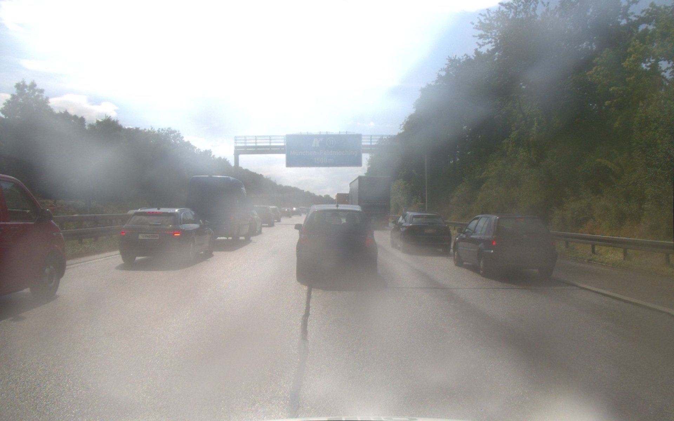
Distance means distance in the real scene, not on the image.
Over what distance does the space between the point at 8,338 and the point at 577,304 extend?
322 inches

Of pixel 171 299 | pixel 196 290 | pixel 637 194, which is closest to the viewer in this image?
pixel 171 299

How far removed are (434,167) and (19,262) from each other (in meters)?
63.8

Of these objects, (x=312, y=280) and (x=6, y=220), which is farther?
(x=312, y=280)

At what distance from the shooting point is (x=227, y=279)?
12168mm

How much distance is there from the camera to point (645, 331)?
723 cm

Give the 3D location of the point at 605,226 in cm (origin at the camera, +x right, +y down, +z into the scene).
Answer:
(1131, 79, 2439)

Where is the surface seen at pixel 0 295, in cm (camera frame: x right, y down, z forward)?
(-473, 117, 784)

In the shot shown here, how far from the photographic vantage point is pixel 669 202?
2034 centimetres

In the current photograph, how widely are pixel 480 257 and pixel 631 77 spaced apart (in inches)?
852

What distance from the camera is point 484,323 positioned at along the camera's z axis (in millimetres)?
7579

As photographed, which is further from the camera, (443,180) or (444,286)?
(443,180)

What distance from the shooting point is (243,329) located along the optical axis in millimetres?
7155

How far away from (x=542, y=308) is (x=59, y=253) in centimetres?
783

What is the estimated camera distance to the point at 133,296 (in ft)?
32.2

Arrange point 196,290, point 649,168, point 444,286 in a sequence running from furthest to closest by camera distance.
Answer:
1. point 649,168
2. point 444,286
3. point 196,290

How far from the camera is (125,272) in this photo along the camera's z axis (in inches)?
539

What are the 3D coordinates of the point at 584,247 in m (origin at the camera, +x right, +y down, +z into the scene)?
(8.79, 1.41, 20.57)

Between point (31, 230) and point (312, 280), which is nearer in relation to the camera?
point (31, 230)

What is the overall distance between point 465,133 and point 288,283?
56.1 m

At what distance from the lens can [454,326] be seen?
7457mm

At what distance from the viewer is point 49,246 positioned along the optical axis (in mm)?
9073

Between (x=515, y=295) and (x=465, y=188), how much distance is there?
45.5m
